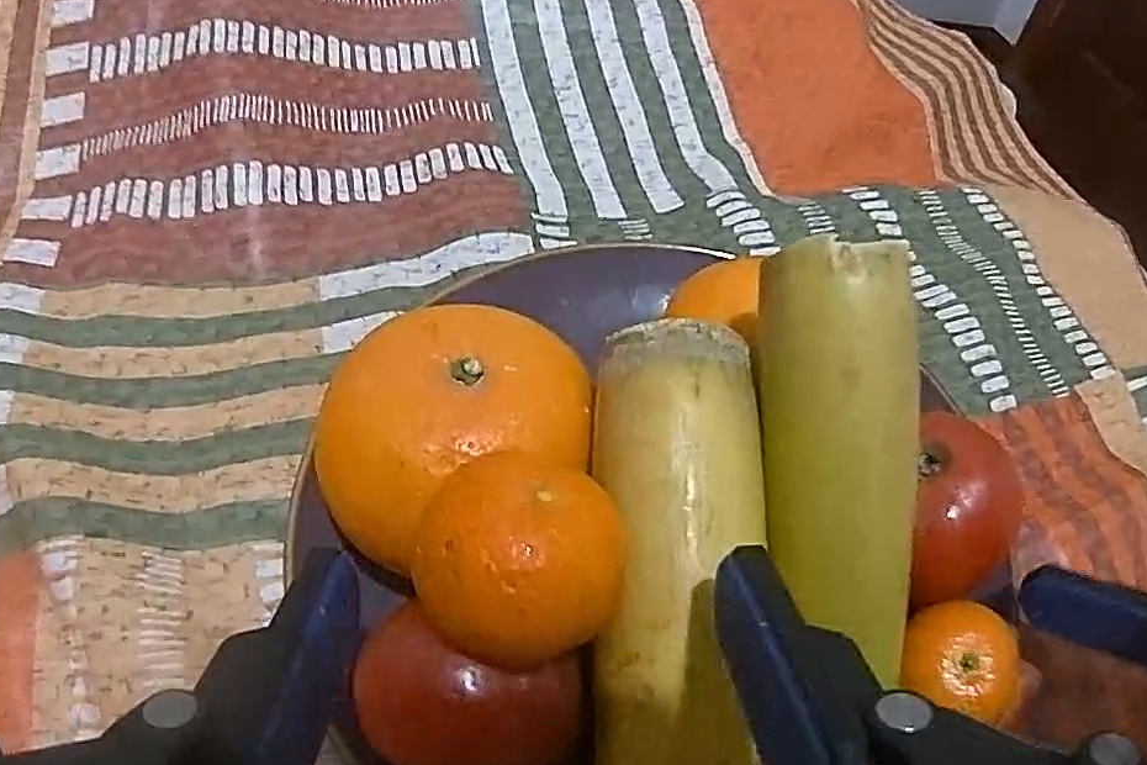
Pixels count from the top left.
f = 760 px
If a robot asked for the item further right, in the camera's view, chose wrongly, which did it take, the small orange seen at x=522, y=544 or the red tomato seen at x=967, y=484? the small orange
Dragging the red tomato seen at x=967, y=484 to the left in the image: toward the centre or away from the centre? toward the centre
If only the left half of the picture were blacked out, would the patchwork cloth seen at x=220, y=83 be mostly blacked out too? yes
